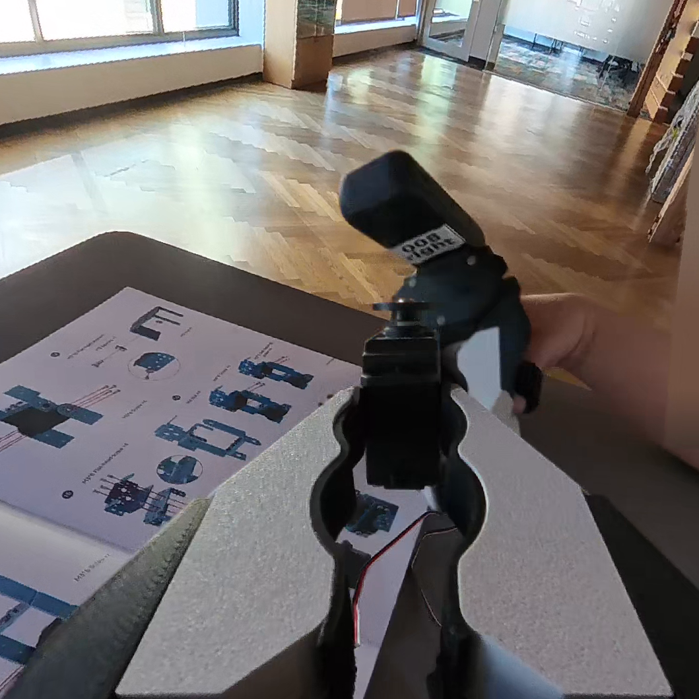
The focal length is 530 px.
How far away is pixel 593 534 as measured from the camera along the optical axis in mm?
78

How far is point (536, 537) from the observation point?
0.079 metres

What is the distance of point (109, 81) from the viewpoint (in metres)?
4.335

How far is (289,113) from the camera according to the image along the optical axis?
5.322m

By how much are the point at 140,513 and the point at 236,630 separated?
237mm

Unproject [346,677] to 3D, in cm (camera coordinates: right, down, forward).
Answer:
(-0.1, 13.7, 20.2)

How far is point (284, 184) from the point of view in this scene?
3.859m

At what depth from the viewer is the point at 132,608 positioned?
0.240 ft

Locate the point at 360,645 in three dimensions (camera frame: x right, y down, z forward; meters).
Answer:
(0.005, 0.140, 0.231)

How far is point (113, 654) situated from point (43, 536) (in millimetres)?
227

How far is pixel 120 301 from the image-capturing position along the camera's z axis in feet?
1.479

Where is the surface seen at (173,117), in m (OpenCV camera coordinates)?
(-1.287, -1.679, 4.590)

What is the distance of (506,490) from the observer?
0.090m

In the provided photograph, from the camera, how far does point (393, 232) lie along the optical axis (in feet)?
1.020
